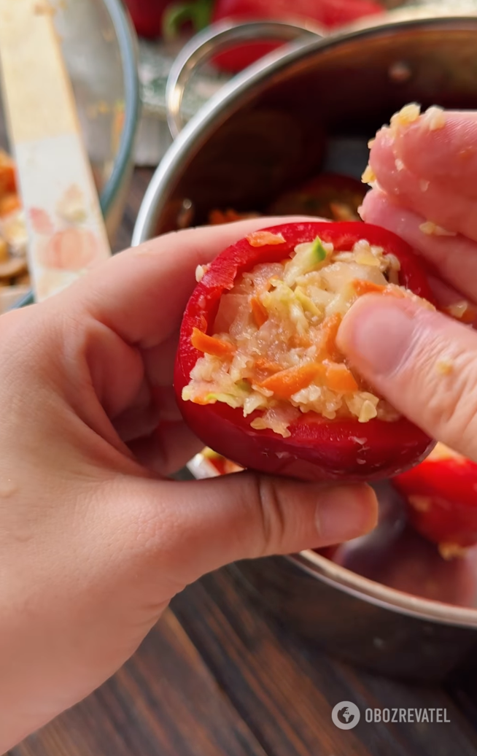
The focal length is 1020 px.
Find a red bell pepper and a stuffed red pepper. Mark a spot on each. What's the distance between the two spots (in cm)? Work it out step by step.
Red bell pepper: at (311, 428), depth ≈ 27.6 cm
Stuffed red pepper: at (295, 354), depth ≈ 28.4 cm
Difference in the image plane ≈ 2.1 cm
Depth difference = 28.4 − 27.6 = 0.8 cm
Total distance = √(difference in the image plane² + depth difference²) = √(2.1² + 0.8²) = 2.2 cm
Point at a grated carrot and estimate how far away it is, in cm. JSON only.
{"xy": [292, 379], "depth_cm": 27.4}
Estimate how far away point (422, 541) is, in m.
0.403
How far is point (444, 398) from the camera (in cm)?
26.2
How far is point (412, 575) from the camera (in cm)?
39.5
